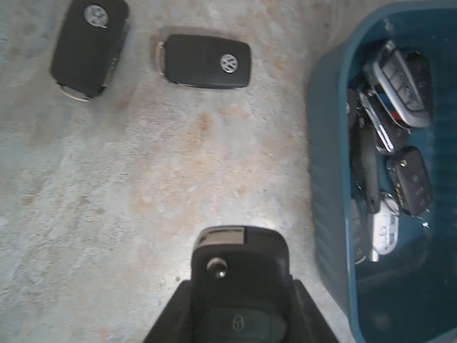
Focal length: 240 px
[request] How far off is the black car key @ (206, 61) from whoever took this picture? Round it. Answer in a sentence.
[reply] I'd estimate 7 inches.
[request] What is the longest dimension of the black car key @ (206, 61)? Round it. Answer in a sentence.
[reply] It's 3 inches long.
